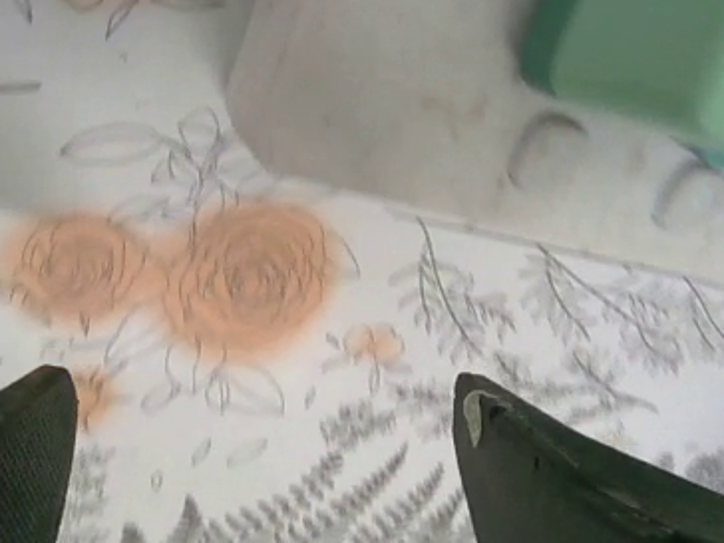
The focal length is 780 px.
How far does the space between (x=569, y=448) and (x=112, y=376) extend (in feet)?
0.41

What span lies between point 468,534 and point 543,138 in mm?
165

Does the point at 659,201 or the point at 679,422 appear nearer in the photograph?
the point at 659,201

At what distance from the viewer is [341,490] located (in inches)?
9.55

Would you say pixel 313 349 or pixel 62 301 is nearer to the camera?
pixel 62 301

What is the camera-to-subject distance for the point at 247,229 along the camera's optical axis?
0.601ft

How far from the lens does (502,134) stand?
159 mm

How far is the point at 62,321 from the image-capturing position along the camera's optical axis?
177 mm

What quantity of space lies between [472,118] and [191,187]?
0.205 ft

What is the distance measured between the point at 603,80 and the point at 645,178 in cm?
5.7

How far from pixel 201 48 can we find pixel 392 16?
0.04m

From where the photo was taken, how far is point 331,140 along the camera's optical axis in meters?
0.14

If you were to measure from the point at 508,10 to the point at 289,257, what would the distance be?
0.253 feet

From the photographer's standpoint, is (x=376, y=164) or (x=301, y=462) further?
(x=301, y=462)

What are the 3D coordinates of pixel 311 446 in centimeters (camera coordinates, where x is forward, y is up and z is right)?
(22.8, -5.1, -1.5)

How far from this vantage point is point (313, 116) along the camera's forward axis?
0.464ft

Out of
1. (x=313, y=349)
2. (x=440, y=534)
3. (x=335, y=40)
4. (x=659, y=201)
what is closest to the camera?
(x=335, y=40)

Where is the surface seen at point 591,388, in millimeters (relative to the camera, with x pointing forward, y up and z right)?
(260, -38, 72)

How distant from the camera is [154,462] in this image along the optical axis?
209mm

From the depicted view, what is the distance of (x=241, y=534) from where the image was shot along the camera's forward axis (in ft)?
0.78

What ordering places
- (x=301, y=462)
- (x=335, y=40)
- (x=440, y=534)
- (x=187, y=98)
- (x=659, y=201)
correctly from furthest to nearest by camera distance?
(x=440, y=534), (x=301, y=462), (x=659, y=201), (x=187, y=98), (x=335, y=40)

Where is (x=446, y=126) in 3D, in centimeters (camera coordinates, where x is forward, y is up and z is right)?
(15.3, 2.8, 1.6)

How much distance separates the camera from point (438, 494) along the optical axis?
26.0 centimetres
